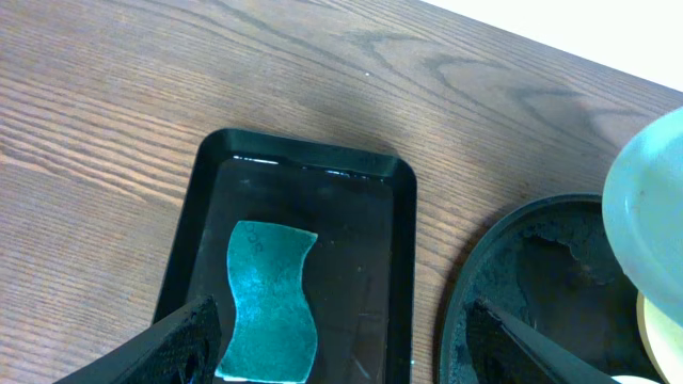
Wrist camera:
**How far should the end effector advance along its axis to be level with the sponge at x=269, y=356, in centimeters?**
10.0 cm

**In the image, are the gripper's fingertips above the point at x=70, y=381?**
yes

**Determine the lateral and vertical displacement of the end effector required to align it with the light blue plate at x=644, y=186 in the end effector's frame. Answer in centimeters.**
right 22.0 cm, down 3.4 cm

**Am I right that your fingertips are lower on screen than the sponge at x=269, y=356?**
no

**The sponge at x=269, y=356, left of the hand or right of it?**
left

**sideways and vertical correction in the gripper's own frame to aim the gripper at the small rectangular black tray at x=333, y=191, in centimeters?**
left 1.0 cm, down 7.3 cm

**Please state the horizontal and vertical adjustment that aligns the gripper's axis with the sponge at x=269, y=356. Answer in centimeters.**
left 5.3 cm, down 14.4 cm

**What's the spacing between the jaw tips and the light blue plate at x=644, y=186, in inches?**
10.7 in

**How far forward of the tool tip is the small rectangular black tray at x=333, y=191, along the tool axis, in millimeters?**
227 mm

